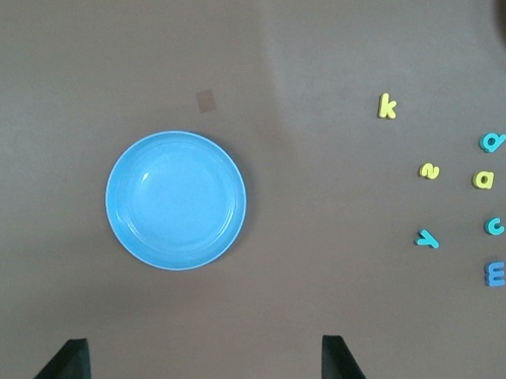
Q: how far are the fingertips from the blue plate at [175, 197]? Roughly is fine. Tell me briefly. Approximately 42 cm.
